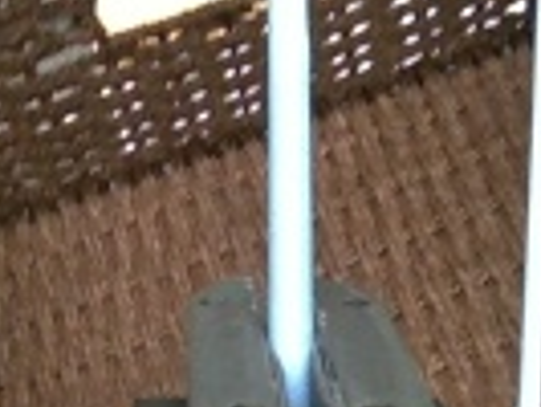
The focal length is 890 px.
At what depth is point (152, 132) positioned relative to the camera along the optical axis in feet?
1.186

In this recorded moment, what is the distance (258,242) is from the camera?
34.3 cm

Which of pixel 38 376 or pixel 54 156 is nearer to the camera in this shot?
pixel 38 376

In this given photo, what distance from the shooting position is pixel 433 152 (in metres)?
0.359

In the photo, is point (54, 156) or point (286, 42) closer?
point (286, 42)

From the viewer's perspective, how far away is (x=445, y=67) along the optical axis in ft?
1.271

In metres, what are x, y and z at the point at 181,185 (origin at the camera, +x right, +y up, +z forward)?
(-0.038, 0.007, 0.366)

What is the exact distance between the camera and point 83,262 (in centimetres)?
34.8

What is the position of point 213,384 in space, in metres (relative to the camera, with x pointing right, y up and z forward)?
(-0.006, -0.018, 0.086)

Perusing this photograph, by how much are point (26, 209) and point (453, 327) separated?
0.588ft

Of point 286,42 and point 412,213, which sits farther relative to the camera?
point 412,213

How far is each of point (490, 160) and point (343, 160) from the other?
0.183 ft

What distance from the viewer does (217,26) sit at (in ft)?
1.112

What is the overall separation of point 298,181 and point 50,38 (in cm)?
21.5

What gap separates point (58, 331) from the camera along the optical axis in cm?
33.0

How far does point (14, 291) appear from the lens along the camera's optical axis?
0.344 m

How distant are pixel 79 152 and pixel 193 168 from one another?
0.047 metres
